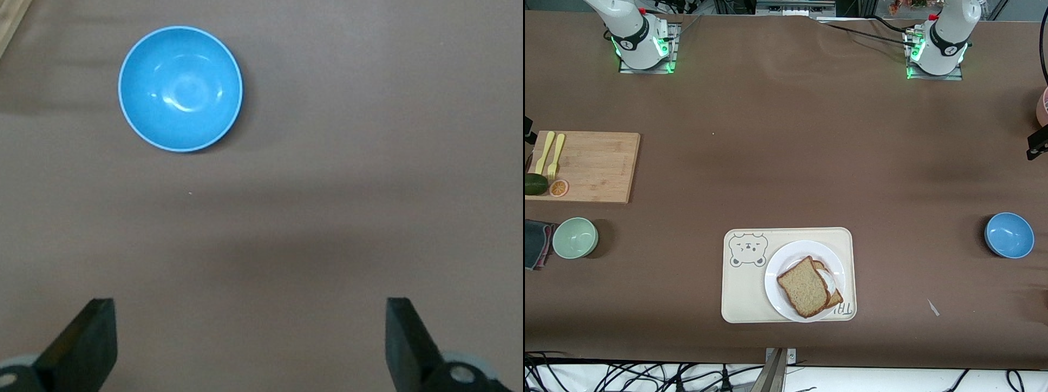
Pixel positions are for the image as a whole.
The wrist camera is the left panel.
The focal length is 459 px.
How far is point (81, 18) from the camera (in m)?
0.540
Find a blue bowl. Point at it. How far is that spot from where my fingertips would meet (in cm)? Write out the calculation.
Where the fingertips would meet: pixel (252, 308), depth ≈ 16.4 cm
Blue bowl: pixel (182, 87), depth ≈ 53.6 cm
Forward = object depth - fingertip depth = 53.6 - 16.4 = 37.2 cm
Right of the fingertips ≈ -10.6 cm
Down from the fingertips ≈ -11.8 cm
Straight-line distance = √(forward² + right² + down²) = √(37.2² + (-10.6)² + (-11.8)²) = 40.4 cm
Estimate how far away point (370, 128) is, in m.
0.542
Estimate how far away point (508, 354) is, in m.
0.562
